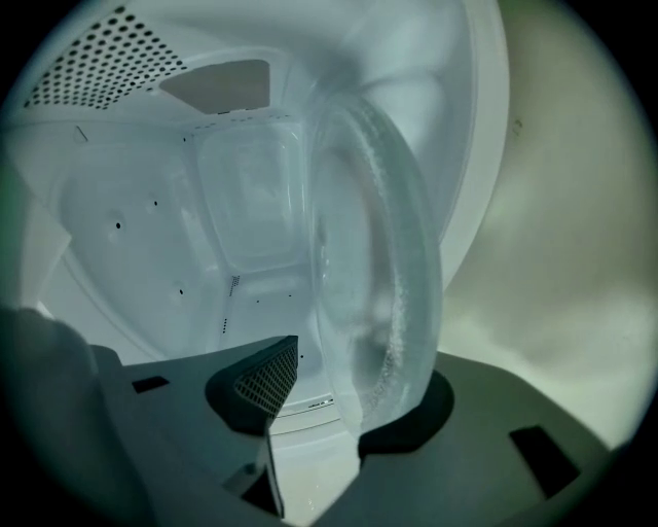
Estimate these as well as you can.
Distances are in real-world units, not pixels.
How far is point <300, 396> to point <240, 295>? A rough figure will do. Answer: 23 centimetres
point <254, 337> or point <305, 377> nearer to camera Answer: Point <305, 377>
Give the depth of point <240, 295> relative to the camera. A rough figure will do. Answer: 30 centimetres
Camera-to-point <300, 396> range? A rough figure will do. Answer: 16 centimetres
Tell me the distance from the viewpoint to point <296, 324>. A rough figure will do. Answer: 26 centimetres
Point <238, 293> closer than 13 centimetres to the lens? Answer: No
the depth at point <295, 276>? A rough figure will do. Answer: 33 centimetres
